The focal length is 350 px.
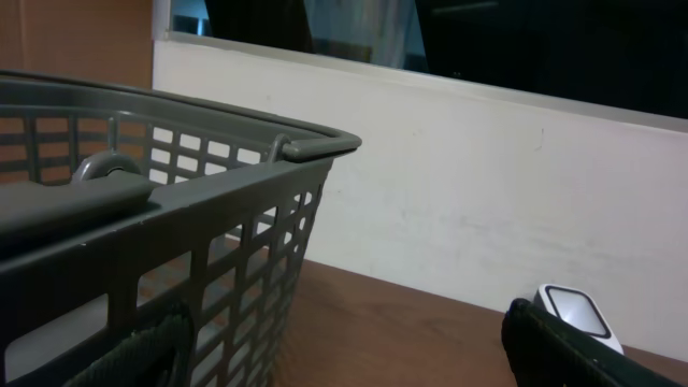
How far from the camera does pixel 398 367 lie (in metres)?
0.44

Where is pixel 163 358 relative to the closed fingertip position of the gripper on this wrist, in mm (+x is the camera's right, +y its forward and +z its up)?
(-43, -12, -6)

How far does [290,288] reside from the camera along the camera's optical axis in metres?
0.28

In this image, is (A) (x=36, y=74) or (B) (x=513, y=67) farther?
(B) (x=513, y=67)

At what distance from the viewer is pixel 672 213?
1.749 ft

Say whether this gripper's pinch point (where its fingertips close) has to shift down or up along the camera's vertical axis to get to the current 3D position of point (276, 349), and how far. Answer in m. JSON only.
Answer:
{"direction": "down", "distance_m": 0.100}

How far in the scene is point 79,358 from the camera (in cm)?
6.1

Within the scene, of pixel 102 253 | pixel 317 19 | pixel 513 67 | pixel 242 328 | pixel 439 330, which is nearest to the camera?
pixel 102 253

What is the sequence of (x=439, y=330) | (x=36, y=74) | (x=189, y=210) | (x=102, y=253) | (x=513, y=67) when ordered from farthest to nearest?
(x=513, y=67) > (x=439, y=330) > (x=36, y=74) > (x=189, y=210) > (x=102, y=253)

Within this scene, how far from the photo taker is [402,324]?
1.744 ft

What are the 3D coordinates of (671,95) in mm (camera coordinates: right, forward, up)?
(503, 536, 152)

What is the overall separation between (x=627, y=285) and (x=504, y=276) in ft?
0.62

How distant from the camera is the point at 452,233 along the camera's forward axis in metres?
0.61

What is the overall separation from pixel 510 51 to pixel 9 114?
25.07 inches

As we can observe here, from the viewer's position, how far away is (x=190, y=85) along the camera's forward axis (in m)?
0.65

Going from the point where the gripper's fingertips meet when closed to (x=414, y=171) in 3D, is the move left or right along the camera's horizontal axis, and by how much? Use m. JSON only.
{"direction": "right", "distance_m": 0.117}

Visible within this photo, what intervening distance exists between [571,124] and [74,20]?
2.458 feet

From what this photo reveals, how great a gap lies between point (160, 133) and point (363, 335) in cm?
36.3

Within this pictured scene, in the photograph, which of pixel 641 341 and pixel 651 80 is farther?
pixel 641 341

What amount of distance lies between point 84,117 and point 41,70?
0.22m

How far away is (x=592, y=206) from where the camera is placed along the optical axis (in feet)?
1.82

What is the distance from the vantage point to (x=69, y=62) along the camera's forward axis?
49.8cm

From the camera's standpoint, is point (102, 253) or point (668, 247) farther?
point (668, 247)

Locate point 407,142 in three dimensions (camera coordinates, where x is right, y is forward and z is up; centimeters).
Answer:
(10.4, 59.5, 8.7)

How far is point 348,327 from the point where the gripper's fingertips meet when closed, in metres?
0.43

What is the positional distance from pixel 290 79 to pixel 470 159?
0.34 metres

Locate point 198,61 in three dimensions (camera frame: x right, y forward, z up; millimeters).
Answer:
(-273, 640, 243)
